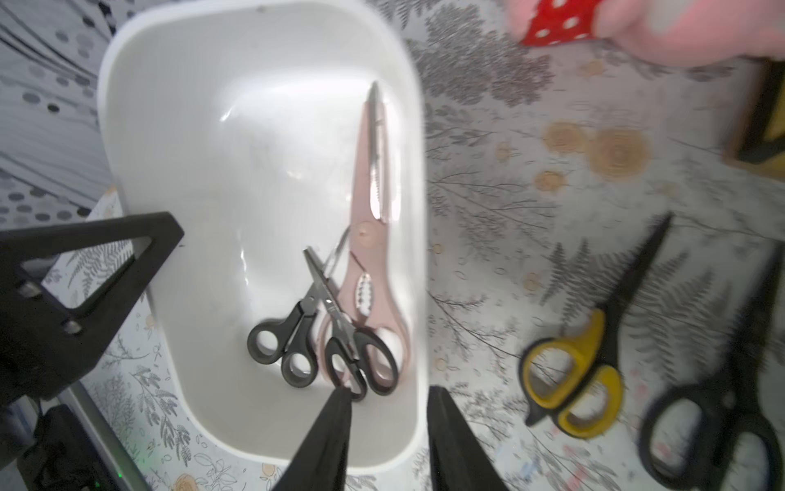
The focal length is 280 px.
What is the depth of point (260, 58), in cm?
15.9
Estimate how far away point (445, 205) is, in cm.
24.9
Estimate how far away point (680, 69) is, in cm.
22.7
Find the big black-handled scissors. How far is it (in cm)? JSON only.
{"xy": [290, 329], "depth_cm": 22.1}
